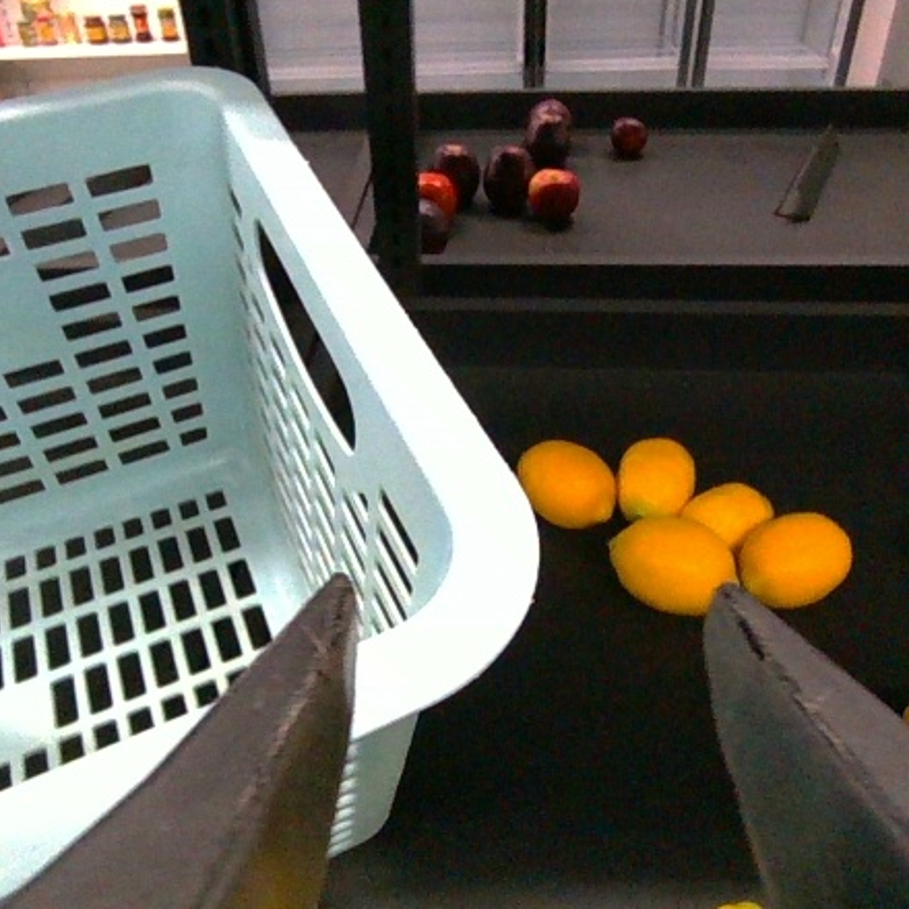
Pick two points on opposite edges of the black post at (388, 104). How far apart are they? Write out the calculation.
Actual span: about 4.9 cm
Edges: (366, 105), (416, 104)
Span in pixels = sqrt((416 - 366)^2 + (105 - 104)^2) = 50 px
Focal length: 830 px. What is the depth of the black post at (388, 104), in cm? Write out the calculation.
Distance from the camera = focal length * actual span / span in pixels = 830 * 4.9 / 50 = 81.3 cm
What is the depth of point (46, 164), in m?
0.306
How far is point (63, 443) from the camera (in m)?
0.376
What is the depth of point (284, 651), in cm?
8.5
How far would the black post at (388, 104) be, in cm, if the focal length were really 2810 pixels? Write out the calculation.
Distance from the camera = focal length * actual span / span in pixels = 2810 * 4.9 / 50 = 275.4 cm
